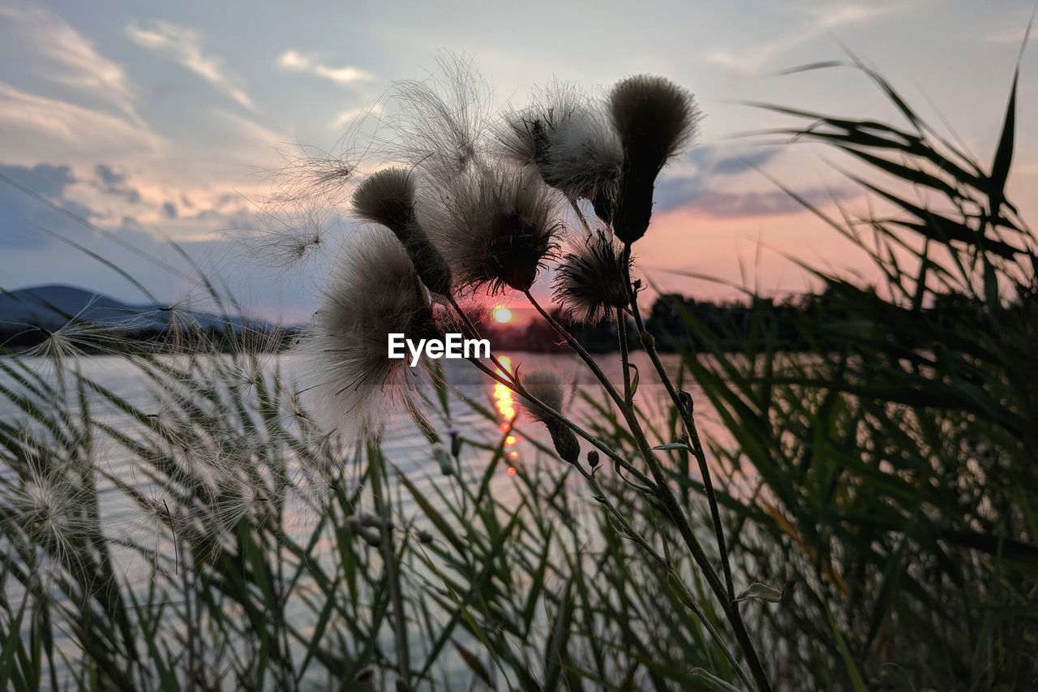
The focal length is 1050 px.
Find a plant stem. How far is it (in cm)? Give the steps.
Pixel: (666, 485)
Endpoints: (529, 292), (765, 691)
Apparent size = √((765 - 529)² + (691 - 292)²) = 464 px
Real size ≈ 8.0 cm
Depth = focal length × real size / apparent size = 1050 × 8.0 / 464 = 18.1 cm
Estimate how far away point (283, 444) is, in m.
0.252
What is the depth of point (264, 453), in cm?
25.3
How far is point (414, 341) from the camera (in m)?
0.213
